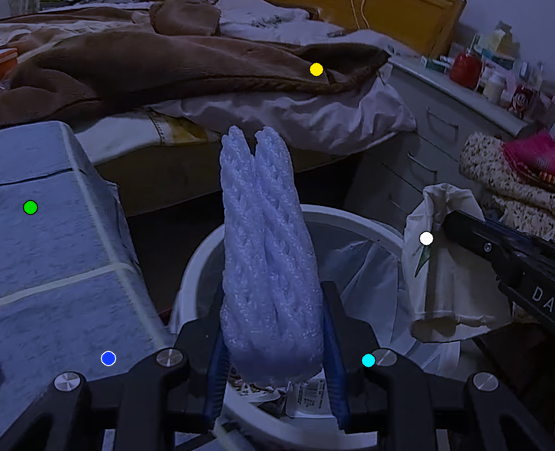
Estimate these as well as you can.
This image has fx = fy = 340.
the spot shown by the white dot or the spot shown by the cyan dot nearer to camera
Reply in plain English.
The spot shown by the cyan dot is closest.
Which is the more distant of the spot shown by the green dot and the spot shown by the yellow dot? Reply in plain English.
It would be the spot shown by the yellow dot.
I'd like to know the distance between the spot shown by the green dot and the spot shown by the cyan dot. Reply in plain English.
Approximately 33.2 cm.
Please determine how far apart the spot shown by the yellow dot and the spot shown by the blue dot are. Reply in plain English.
78.8 cm
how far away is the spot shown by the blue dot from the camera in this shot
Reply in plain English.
Roughly 19.9 cm.
